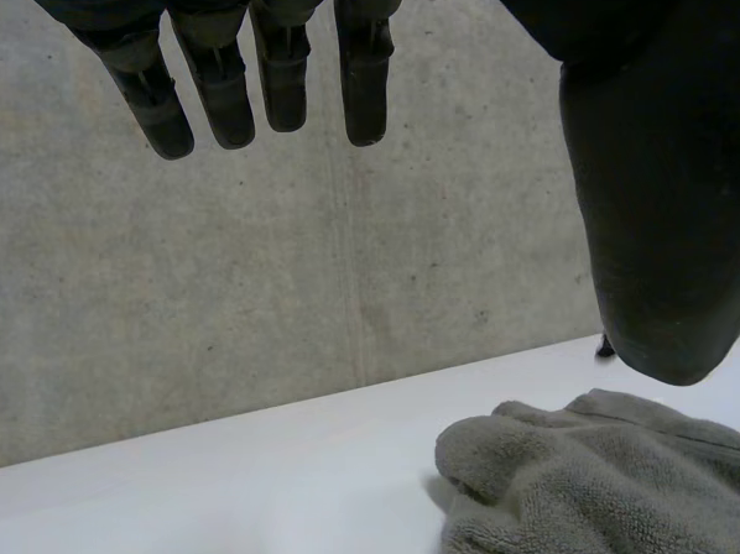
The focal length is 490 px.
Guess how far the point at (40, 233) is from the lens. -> 59.4cm, roughly.
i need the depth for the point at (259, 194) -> Approximately 67.0cm.
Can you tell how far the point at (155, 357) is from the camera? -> The camera is 64.6cm from the point at (155, 357).
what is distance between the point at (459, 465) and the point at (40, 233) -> Straight line: 55.7cm.
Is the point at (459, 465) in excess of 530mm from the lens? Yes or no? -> no
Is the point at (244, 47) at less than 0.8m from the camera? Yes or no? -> yes
